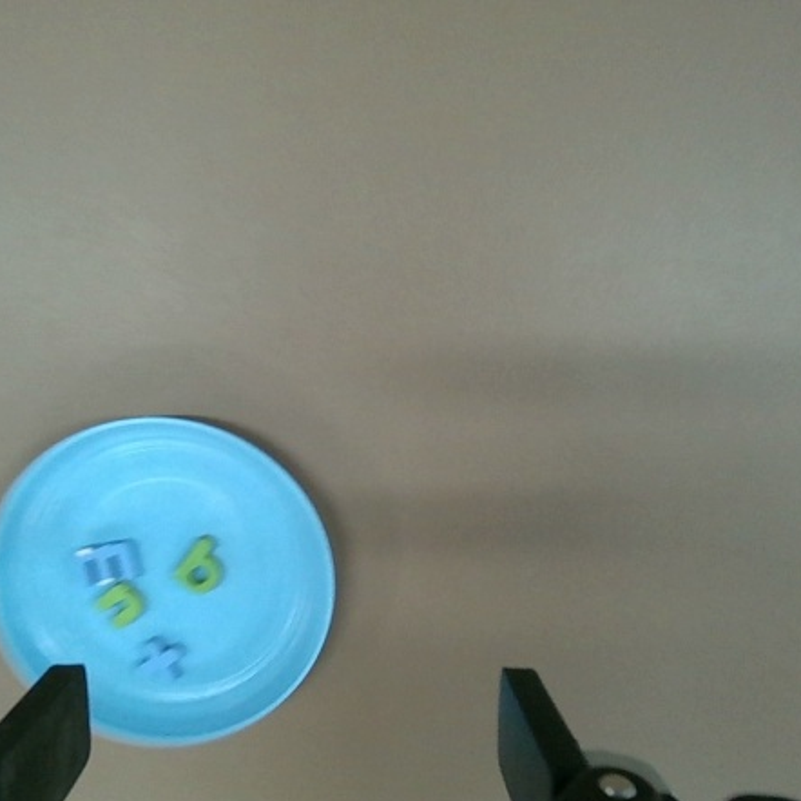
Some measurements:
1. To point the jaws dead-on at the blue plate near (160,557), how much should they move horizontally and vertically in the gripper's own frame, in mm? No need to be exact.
97 left, then 29 down
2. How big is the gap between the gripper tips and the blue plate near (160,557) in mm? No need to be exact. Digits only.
276
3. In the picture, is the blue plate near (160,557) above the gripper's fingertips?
yes
